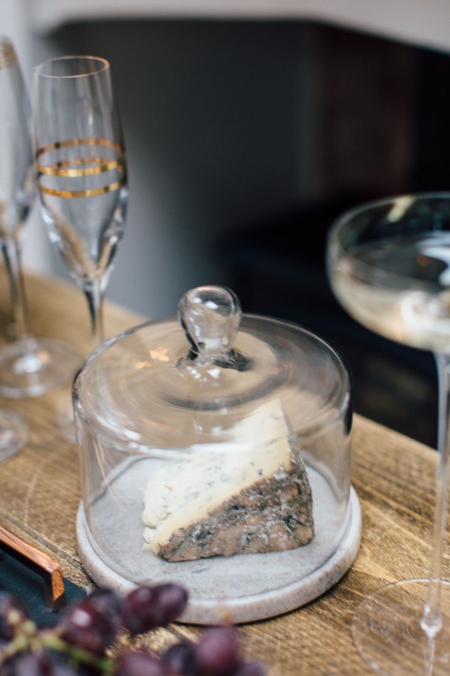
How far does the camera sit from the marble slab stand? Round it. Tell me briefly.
0.67 meters or so.

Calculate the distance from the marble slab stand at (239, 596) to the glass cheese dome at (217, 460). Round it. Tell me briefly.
Just about 0.07 meters.

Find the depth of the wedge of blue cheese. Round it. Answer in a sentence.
It's about 0.68 meters away.

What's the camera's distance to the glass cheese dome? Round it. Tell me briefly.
Roughly 0.67 meters from the viewpoint.

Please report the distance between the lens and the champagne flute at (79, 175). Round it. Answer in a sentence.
Its depth is about 0.79 meters.

